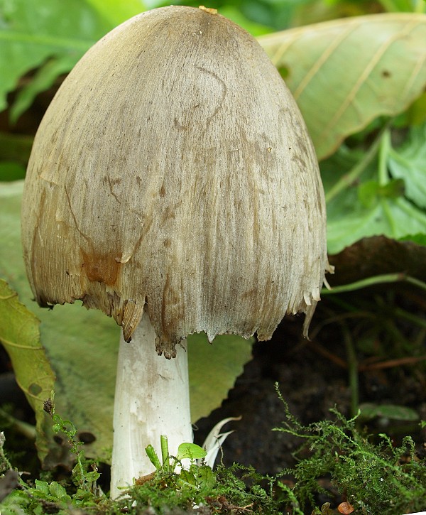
**Question:** Give the depth of the mushroom @ 175,205 relative to the camera. Report lengths in inches.
**Answer:** Its depth is about 6.4 inches.

**Question:** Give the depth of the white mushroom stem @ 148,405 relative to the camera. Report lengths in inches.
**Answer:** Its depth is about 7.4 inches.

**Question:** Give the depth of the surface at 111,41 relative to the camera. Report lengths in inches.
**Answer:** Its depth is about 7.0 inches.

